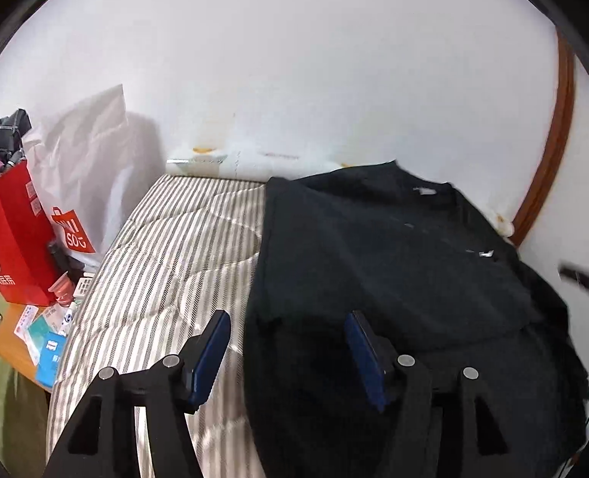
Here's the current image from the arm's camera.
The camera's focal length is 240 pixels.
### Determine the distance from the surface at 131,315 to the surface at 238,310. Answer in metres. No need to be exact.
Looks like 0.09 metres.

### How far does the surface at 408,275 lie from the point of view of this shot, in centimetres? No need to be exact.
About 24 centimetres from the camera.

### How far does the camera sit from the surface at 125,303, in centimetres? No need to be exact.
The surface at 125,303 sits about 16 centimetres away.

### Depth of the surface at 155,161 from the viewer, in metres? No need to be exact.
Roughly 0.35 metres from the viewpoint.

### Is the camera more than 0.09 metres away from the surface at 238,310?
Yep

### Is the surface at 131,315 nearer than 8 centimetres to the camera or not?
Nope

